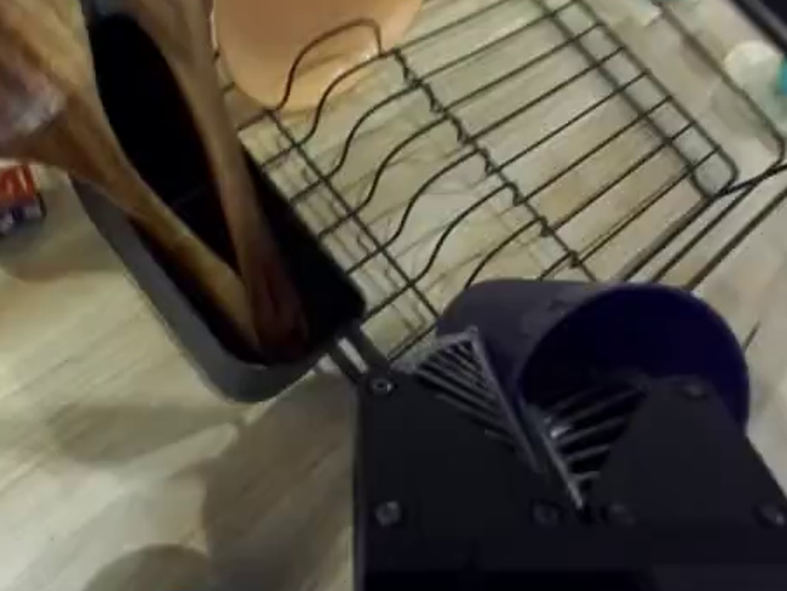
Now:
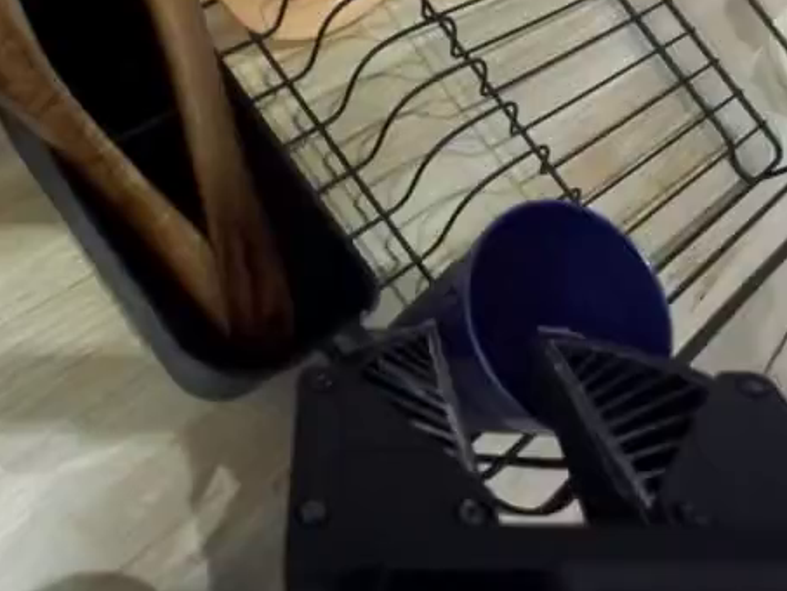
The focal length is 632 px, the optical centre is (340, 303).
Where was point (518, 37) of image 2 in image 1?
[491, 91]
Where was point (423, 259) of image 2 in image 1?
[415, 283]
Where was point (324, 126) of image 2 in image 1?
[327, 178]
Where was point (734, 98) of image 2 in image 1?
[689, 127]
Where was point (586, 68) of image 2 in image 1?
[553, 112]
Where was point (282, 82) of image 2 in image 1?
[291, 145]
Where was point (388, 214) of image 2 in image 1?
[384, 247]
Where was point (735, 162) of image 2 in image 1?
[696, 181]
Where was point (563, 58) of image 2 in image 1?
[532, 104]
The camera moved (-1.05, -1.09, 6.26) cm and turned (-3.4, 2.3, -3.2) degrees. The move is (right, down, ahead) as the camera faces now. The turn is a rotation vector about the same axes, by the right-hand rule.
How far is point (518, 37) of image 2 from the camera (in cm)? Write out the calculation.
In image 1: (491, 91)
Lens distortion: small
With the camera's turn undone = (491, 91) rotated by (3.4, -2.3, 3.2) degrees = (480, 59)
Disparity in x = 480 − 518 = -38 px
Pixels from centre = 480 − 340 = 140 px
Depth = (focal length × move right − pixels from centre × move ahead) / disparity = (632 × (-1.05) − 140 × 6.26) / (-38) = (-663.6 − 876.4) / (-38) = -1540 / (-38) = 40.5 cm
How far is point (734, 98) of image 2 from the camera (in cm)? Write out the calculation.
In image 1: (689, 127)
Lens distortion: small
With the camera's turn undone = (689, 127) rotated by (3.4, -2.3, 3.2) degrees = (672, 109)
Disparity in x = 672 − 734 = -62 px
Pixels from centre = 672 − 340 = 332 px
Depth = (focal length × move right − pixels from centre × move ahead) / disparity = (632 × (-1.05) − 332 × 6.26) / (-62) = (-663.6 − 2078.32) / (-62) = -2741.92 / (-62) = 44.2 cm
